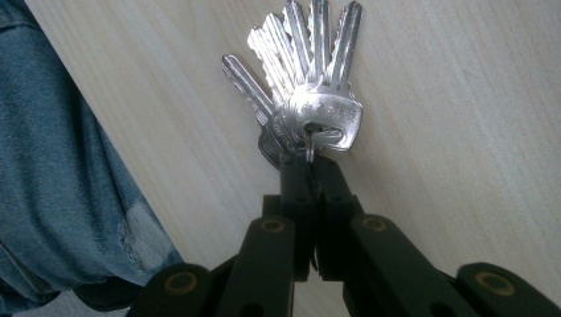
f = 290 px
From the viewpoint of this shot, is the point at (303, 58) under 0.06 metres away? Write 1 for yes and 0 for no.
0
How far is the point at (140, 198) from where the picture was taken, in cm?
18.2
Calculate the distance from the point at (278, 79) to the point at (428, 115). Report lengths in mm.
58
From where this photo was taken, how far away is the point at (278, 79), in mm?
110
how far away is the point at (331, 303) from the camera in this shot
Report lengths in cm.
13.4
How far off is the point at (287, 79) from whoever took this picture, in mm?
109
